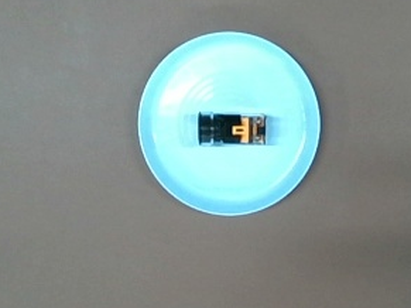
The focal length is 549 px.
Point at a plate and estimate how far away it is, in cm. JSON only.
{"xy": [184, 160], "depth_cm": 57.7}
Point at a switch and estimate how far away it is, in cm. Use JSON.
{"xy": [235, 130], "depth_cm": 53.9}
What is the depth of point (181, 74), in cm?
56.1
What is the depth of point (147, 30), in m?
0.563
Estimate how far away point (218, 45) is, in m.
0.555
